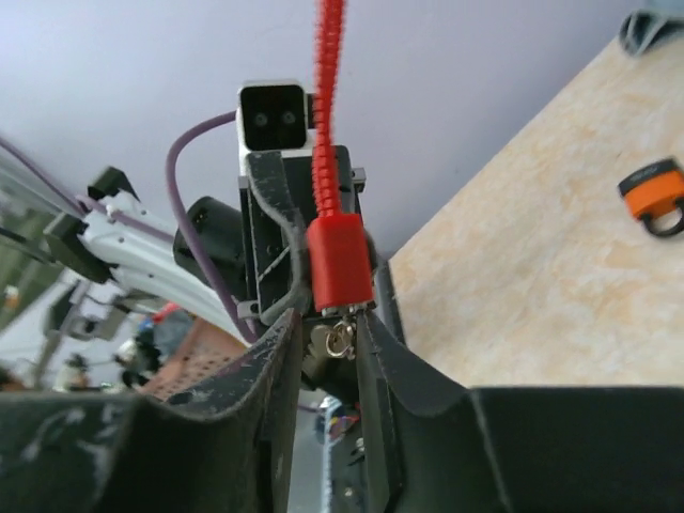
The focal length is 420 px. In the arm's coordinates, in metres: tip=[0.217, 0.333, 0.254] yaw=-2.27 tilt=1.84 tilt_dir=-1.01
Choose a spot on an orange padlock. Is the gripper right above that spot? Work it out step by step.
Orange padlock: pixel (652, 191)
Where the gripper would land: (331, 316)
Error right in the picture ≈ 0.165 m
Error up in the picture ≈ 0.206 m
Picture right, in the arm's axes = (cos(yaw), sin(yaw)) = (cos(-2.27), sin(-2.27)) = (-0.644, -0.765)
Picture up, in the arm's axes = (-sin(yaw), cos(yaw)) = (0.765, -0.644)
Move = error right × picture right + error up × picture up = 0.165 × (-0.644, -0.765) + 0.206 × (0.765, -0.644) = (0.051, -0.259) m
Goal = tip + move = (0.217, 0.333) + (0.051, -0.259) = (0.268, 0.074) m
Length of the move = √(0.051² + (-0.259)²) = 0.264 m
Lined up (within 0.02 m)? 0.264 ≥ 0.02, so no
